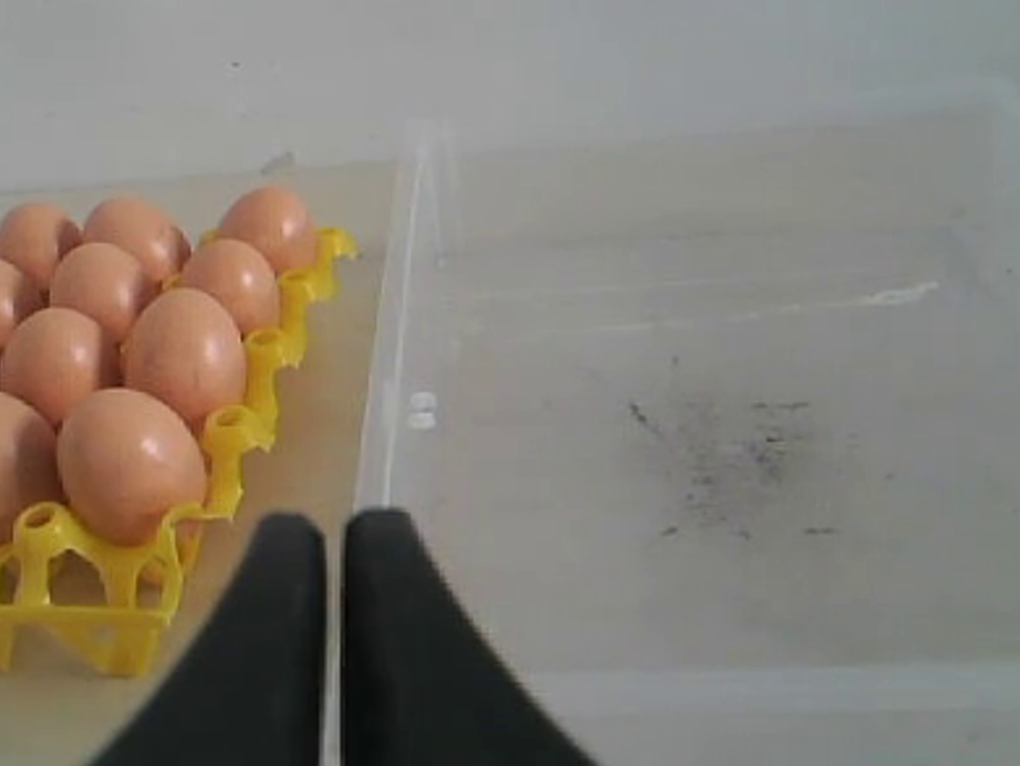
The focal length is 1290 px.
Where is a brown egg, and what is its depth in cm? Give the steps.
Position in the image: (129, 461)
Opposite edges: (80, 403), (163, 513)
Apparent span = sqrt((163 - 80)^2 + (513 - 403)^2) = 138 px
Real span ≈ 4.5 cm
Distance = focal length * real span / apparent span = 1290 * 4.5 / 138 = 42.1 cm
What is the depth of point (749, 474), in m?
0.430
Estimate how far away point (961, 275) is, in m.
0.514
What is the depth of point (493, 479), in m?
0.449
